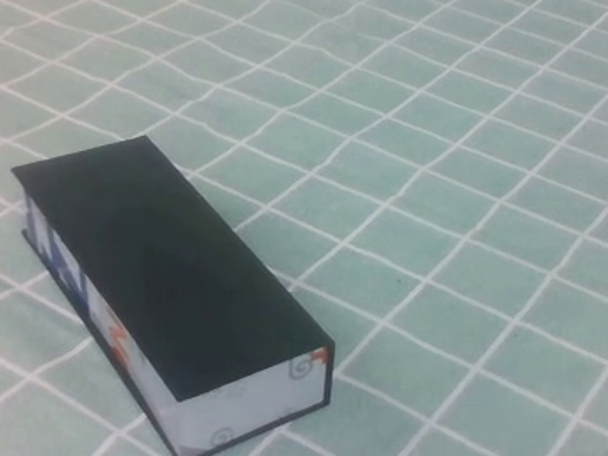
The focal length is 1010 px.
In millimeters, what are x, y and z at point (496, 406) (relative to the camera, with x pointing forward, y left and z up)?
(449, -87, -80)

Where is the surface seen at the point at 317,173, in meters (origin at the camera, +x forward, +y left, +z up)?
(0.607, -0.008, 0.032)

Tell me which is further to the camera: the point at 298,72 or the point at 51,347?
the point at 298,72

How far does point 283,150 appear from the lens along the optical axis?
630 millimetres

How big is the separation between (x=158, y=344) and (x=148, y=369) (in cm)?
1.1

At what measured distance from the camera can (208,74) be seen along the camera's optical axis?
0.71 metres

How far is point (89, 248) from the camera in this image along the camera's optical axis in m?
0.45

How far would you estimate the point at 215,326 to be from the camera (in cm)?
41.6

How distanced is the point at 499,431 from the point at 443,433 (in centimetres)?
2.5

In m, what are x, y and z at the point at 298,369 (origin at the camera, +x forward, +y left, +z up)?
(0.412, 0.002, -0.058)

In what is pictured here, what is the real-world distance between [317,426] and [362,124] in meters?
0.27

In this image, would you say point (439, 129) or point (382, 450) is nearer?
point (382, 450)

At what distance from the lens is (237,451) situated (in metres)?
0.42

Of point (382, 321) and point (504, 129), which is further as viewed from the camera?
point (504, 129)

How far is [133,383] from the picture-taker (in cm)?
43.9

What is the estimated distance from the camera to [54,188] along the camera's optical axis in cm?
48.5

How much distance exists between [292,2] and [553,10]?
20.7cm

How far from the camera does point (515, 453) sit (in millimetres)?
426

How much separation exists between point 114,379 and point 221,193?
0.16m

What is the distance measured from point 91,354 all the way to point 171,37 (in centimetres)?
33.9

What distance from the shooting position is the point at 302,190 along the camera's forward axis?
59.3 cm
